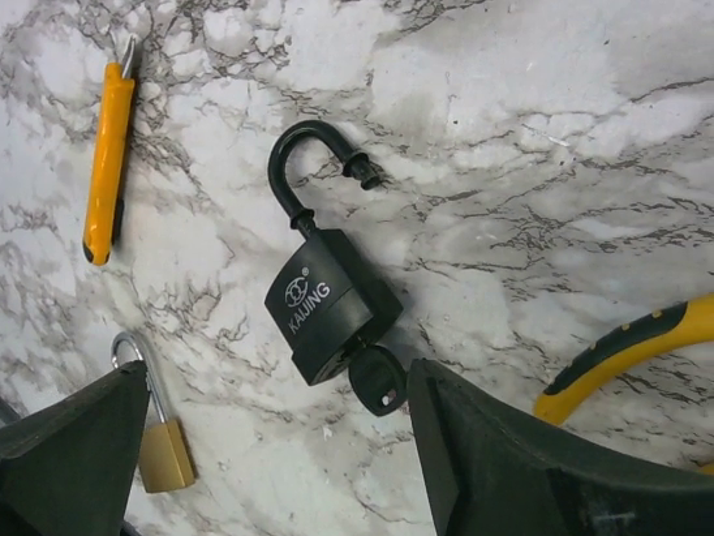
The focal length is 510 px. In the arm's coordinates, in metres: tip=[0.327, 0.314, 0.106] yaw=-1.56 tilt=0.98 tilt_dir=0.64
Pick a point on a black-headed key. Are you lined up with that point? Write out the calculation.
Black-headed key: at (378, 378)
Going straight down, the gripper lands at: (428, 329)
Gap right in the image ≈ -0.012 m
Gap up in the image ≈ -0.019 m
Image right, in the arm's axes = (cos(yaw), sin(yaw)) = (cos(-1.56), sin(-1.56)) = (0.011, -1.000)
Image up, in the arm's axes = (-sin(yaw), cos(yaw)) = (1.000, 0.011)
Move = gap right × image right + gap up × image up = -0.012 × (0.011, -1.000) + (-0.019) × (1.000, 0.011) = (-0.019, 0.012) m
Target = tip + move = (0.327, 0.314) + (-0.019, 0.012) = (0.308, 0.326) m
Length of the move = √((-0.019)² + 0.012²) = 0.022 m
Lined up (within 0.02 m)? 0.022 ≥ 0.02, so no
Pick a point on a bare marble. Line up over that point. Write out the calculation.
Bare marble: at (285, 513)
Going straight down, the gripper lands at: (428, 329)
Gap right in the image ≈ -0.088 m
Gap up in the image ≈ -0.116 m
Image right, in the arm's axes = (cos(yaw), sin(yaw)) = (cos(-1.56), sin(-1.56)) = (0.011, -1.000)
Image up, in the arm's axes = (-sin(yaw), cos(yaw)) = (1.000, 0.011)
Move = gap right × image right + gap up × image up = -0.088 × (0.011, -1.000) + (-0.116) × (1.000, 0.011) = (-0.117, 0.087) m
Target = tip + move = (0.327, 0.314) + (-0.117, 0.087) = (0.210, 0.401) m
Length of the move = √((-0.117)² + 0.087²) = 0.146 m
Lined up before the move (within 0.02 m)? 0.146 ≥ 0.02, so no
